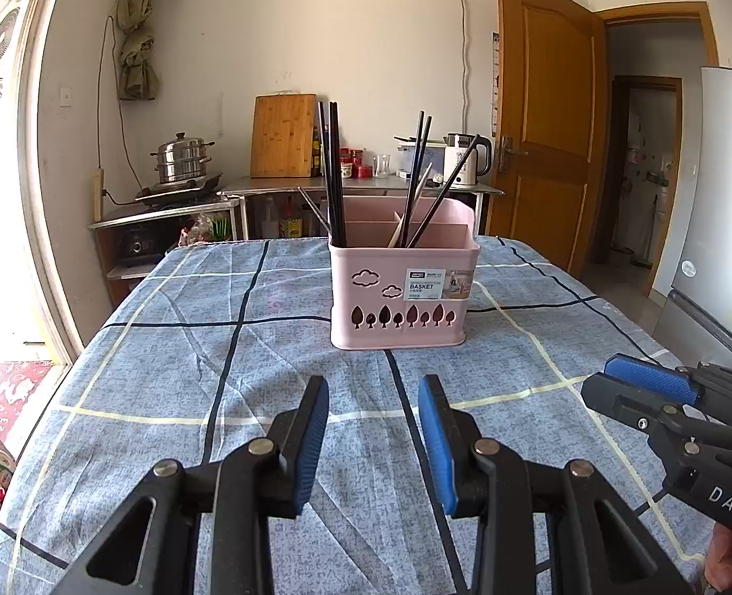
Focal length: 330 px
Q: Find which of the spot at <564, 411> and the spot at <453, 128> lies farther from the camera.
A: spot at <453, 128>
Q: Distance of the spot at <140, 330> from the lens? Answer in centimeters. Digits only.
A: 33.5
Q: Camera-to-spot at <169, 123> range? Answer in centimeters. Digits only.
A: 129.1
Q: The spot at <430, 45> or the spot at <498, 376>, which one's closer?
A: spot at <498, 376>
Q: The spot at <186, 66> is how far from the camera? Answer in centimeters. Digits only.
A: 117.0
